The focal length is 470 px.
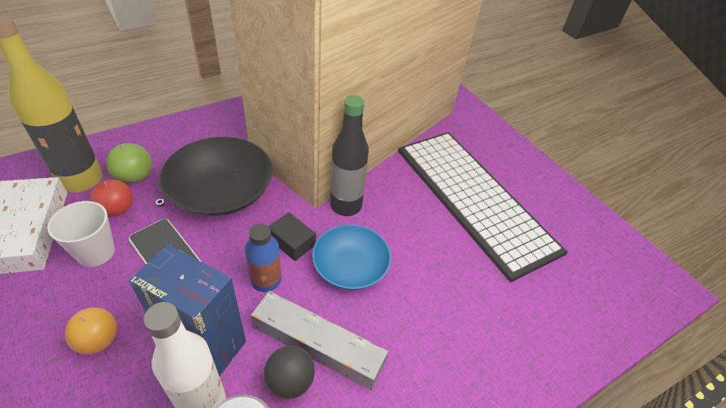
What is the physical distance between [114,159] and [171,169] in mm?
93

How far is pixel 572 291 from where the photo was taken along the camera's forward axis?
785mm

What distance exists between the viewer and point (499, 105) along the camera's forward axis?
239.9 cm

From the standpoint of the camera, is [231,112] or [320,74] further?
[231,112]

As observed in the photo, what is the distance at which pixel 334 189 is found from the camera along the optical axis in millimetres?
819

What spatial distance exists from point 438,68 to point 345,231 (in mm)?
378

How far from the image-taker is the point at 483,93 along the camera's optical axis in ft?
8.075

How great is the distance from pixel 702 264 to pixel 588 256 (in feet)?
4.342

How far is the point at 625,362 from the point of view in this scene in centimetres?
70.6

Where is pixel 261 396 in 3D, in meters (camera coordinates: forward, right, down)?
(0.630, -0.136, 0.258)

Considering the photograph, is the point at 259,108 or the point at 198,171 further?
the point at 198,171

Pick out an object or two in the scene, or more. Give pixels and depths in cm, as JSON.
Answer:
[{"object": "box", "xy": [320, 339], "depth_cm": 65.0}, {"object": "bottle", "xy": [349, 160], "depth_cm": 75.4}, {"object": "bowl", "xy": [215, 176], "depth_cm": 89.1}, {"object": "cup", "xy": [81, 227], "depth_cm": 74.9}]

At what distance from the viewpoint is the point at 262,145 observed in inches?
34.39

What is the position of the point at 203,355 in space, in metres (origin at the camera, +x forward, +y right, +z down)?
(0.511, -0.173, 0.165)

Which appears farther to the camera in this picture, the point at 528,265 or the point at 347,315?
the point at 528,265

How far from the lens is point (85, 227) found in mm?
754

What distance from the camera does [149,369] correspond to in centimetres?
64.2

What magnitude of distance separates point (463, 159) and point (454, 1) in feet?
0.989
